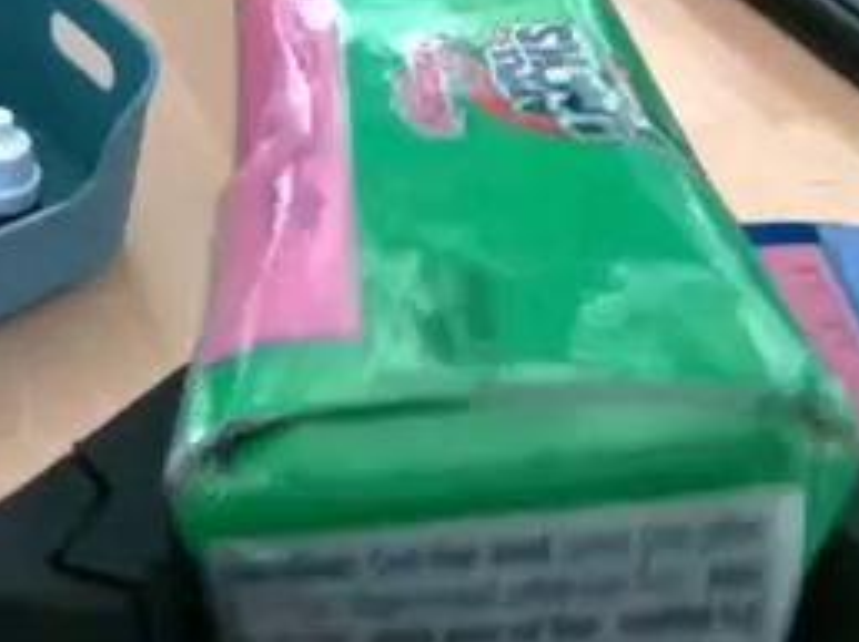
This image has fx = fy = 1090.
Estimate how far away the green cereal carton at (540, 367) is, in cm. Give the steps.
Real size ≈ 3.9 cm
Edge pixels: (194, 367), (820, 367)
Size in the image = 820 - 194 = 626 px
Distance = focal length * real size / size in the image = 1090 * 3.9 / 626 = 6.8 cm
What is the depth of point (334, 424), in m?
0.065
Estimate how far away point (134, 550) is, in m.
0.063
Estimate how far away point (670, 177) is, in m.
0.082
